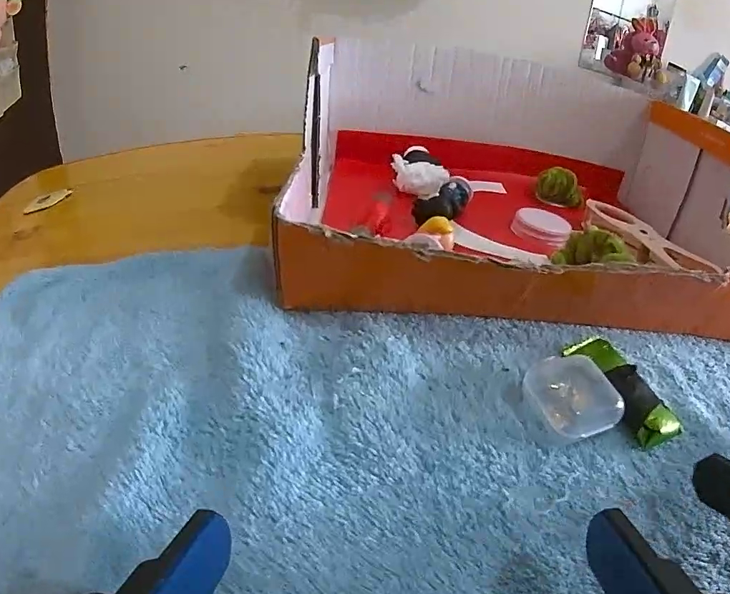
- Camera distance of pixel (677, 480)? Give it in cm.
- The depth is 13.2 cm.
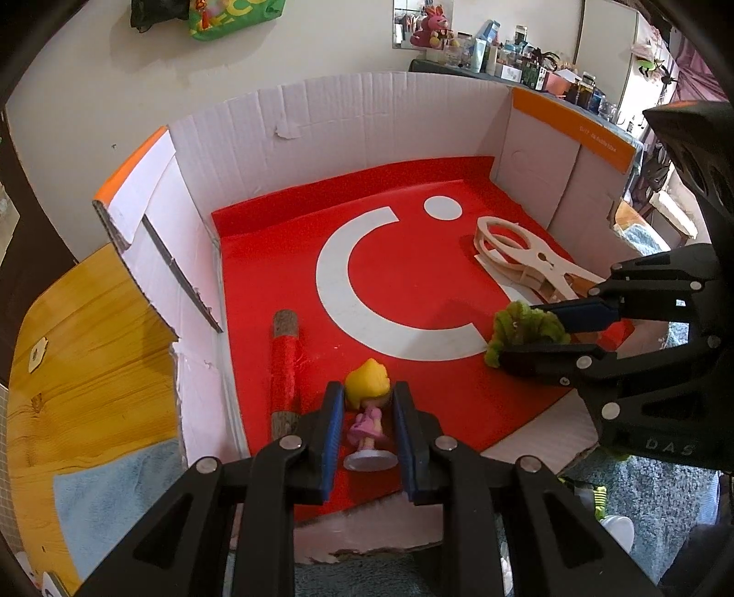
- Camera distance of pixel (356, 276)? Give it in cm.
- The depth is 18.0 cm.
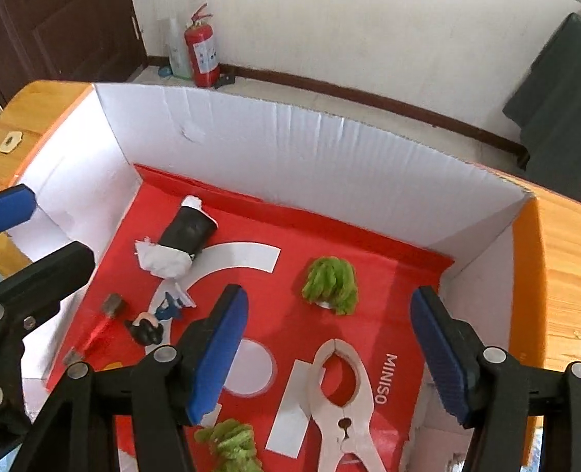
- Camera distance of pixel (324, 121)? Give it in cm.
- The depth is 14.3 cm.
